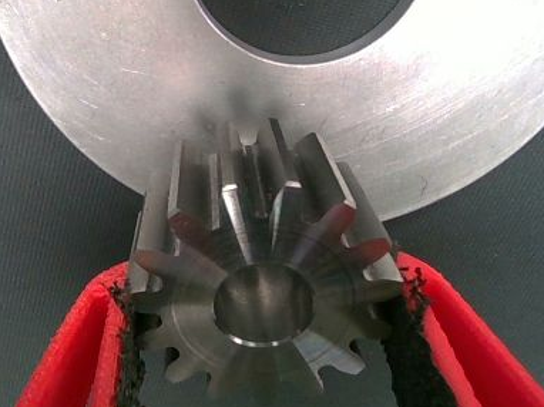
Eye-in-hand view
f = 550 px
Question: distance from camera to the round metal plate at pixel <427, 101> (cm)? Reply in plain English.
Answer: The distance between the lens and the round metal plate at pixel <427, 101> is 12.1 cm.

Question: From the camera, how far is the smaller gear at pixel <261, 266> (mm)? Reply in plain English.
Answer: The smaller gear at pixel <261, 266> sits 81 mm from the camera.

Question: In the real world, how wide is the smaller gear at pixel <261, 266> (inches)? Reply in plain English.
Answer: The smaller gear at pixel <261, 266> has a width of 1.5 in.

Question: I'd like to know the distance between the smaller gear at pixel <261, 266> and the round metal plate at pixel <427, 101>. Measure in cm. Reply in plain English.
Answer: From the smaller gear at pixel <261, 266> to the round metal plate at pixel <427, 101> it is 6.3 cm.

